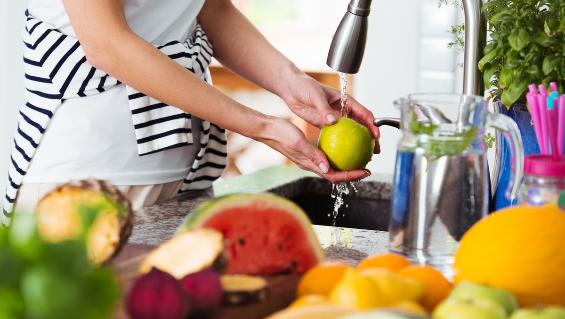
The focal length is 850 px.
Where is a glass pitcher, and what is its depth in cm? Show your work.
Location: (444, 173)
Opposite edges: (422, 263), (463, 95)
Size in pixels = √((463 − 422)² + (263 − 95)²) = 173 px
Actual size ≈ 25.2 cm
Distance from the camera = focal length × actual size / size in pixels = 850 × 25.2 / 173 = 123.8 cm
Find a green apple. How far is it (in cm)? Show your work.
Location: (485, 294)
Opposite edges: (453, 288), (517, 302)
Size in pixels = √((517 − 453)² + (302 − 288)²) = 66 px
Actual size ≈ 7.5 cm
Distance from the camera = focal length × actual size / size in pixels = 850 × 7.5 / 66 = 96.6 cm
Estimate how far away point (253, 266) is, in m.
1.10
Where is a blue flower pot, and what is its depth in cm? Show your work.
Location: (504, 152)
Opposite edges: (497, 208), (521, 104)
Size in pixels = √((521 − 497)² + (208 − 104)²) = 107 px
Actual size ≈ 19.1 cm
Distance from the camera = focal length × actual size / size in pixels = 850 × 19.1 / 107 = 151.7 cm
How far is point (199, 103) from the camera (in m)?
1.80
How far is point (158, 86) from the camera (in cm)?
175.2
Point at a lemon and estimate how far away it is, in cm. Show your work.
Location: (395, 285)
Opposite edges: (359, 270), (423, 296)
Size in pixels = √((423 − 359)² + (296 − 270)²) = 69 px
Actual size ≈ 7.9 cm
Distance from the camera = focal length × actual size / size in pixels = 850 × 7.9 / 69 = 97.3 cm
